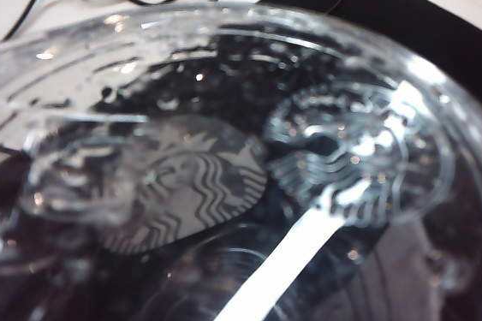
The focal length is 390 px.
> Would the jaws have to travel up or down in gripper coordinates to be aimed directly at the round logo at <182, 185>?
Down.
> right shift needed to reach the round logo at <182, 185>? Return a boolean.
False
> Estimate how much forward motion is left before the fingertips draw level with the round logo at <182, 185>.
Approx. 3.0 inches.
